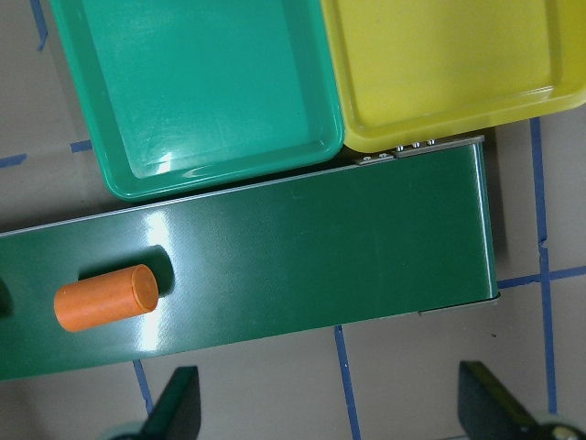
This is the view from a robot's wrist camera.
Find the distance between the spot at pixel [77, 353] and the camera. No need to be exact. About 43 centimetres
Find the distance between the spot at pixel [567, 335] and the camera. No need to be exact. About 49 centimetres
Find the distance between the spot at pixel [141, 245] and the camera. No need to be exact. About 41 centimetres
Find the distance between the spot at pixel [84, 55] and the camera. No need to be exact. About 42 centimetres
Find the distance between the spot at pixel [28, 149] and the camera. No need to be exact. About 46 centimetres
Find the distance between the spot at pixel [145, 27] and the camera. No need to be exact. About 43 centimetres
